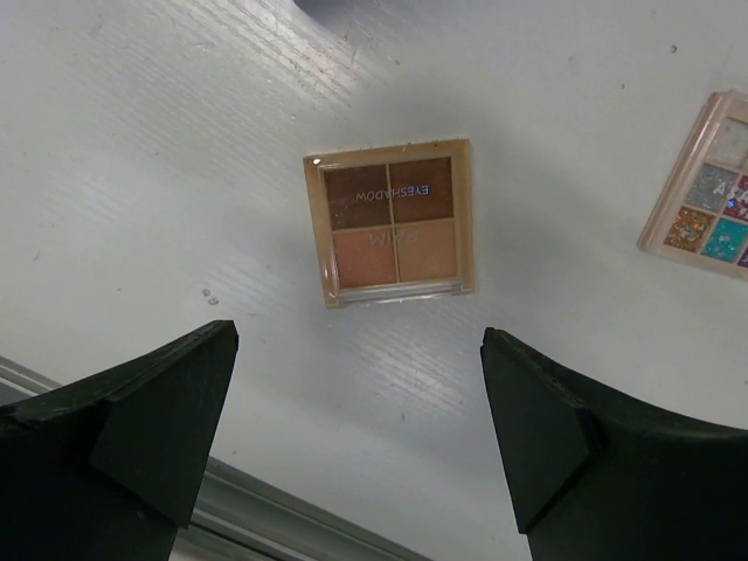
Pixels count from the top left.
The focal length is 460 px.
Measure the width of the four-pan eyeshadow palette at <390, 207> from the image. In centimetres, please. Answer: ~6.8 centimeters
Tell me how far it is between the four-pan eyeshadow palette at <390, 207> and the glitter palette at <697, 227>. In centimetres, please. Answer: ~14.1 centimeters
